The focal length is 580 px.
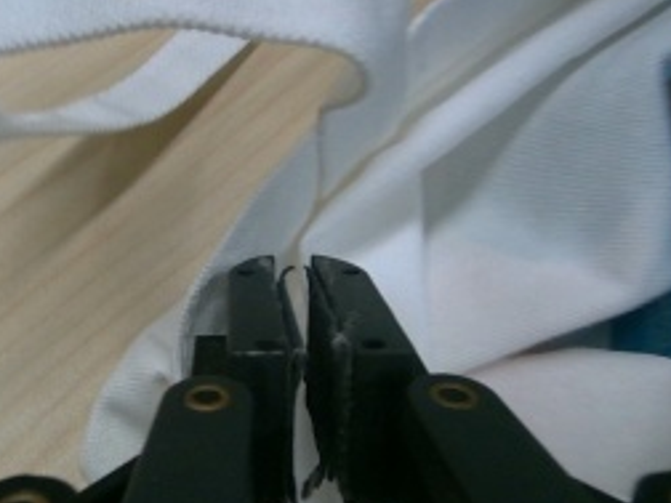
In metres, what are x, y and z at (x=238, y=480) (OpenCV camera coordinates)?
(-0.010, 0.023, 0.057)

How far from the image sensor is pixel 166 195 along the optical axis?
0.562 ft

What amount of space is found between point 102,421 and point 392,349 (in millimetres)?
90

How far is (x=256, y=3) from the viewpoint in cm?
9.9

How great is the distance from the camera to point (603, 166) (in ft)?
0.558

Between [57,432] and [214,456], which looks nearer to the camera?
[214,456]

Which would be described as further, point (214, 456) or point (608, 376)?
point (608, 376)

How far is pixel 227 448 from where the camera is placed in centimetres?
6.1

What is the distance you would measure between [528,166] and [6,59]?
0.168 metres

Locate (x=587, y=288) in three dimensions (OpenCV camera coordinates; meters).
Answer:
(0.069, 0.011, 0.172)

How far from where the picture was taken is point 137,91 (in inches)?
7.16

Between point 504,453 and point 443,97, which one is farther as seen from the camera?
point 443,97

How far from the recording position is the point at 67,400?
0.142m

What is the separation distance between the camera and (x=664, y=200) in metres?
0.167

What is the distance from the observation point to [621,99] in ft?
0.548

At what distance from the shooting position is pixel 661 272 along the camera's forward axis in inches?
6.62

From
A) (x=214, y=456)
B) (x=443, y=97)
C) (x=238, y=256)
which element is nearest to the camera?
(x=214, y=456)

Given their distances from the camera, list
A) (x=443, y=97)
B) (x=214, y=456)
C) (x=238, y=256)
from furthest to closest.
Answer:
(x=443, y=97) → (x=238, y=256) → (x=214, y=456)

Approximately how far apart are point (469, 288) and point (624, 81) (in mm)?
68

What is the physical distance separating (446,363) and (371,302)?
0.267 feet

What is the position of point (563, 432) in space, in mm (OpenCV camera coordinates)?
(60, 48, 163)

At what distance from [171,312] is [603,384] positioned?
121 millimetres

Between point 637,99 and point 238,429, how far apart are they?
5.84 inches
